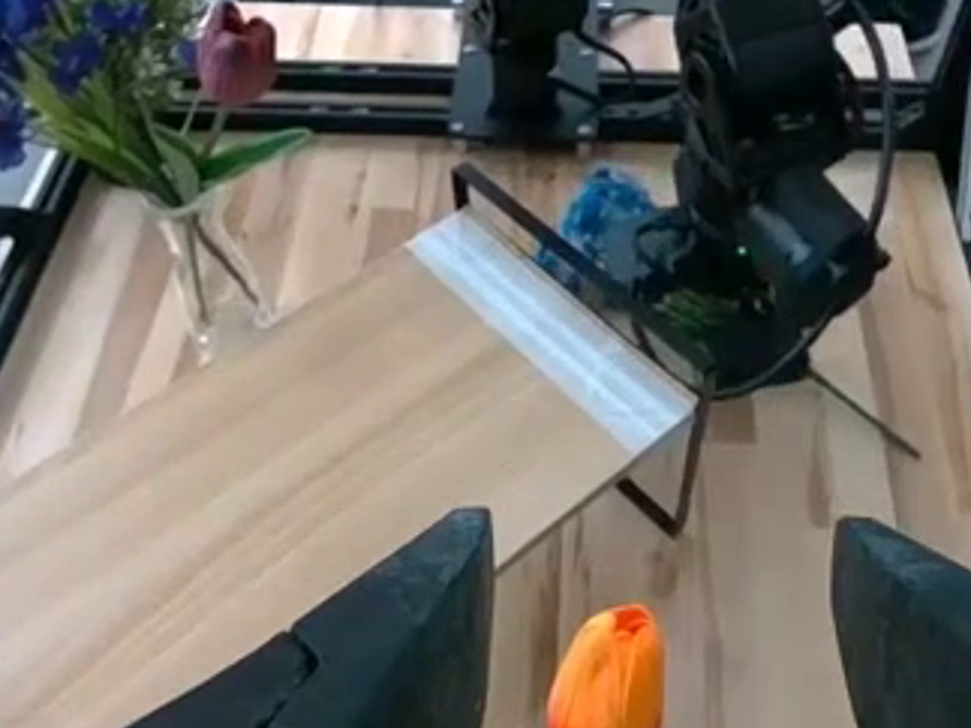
1. What lateral offset separates the dark red bloom located at (238, 40) from the gripper's fingertips? (in centimeters) No need to be exact. Return JSON. Use signs: + is right.
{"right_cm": -17}
2. how much further does the gripper need to advance to be level with the orange bloom located at (605, 690)
(in centimeters) No need to be exact. Return JSON.
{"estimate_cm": 13}
3. Please state the horizontal and vertical adjustment that aligns the gripper's axis with the orange bloom located at (605, 690). (in centimeters) No need to be exact. Return JSON. Positive means right and down.
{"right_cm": -1, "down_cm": 11}
4. how far forward must the claw go to be level with the dark red bloom located at (238, 40)
(in centimeters) No need to be exact. Return JSON.
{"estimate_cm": 36}
